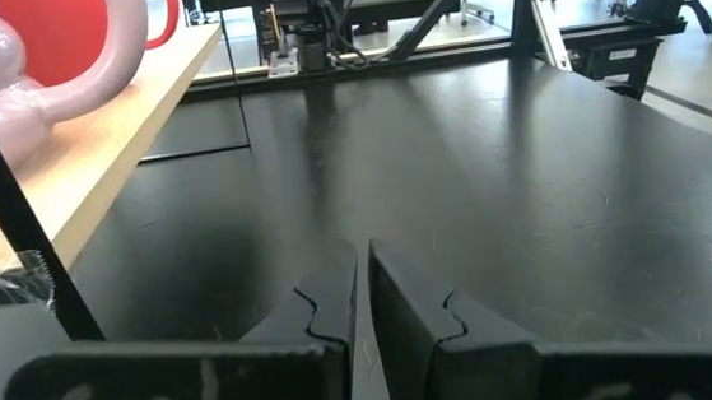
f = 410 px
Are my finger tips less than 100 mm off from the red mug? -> no
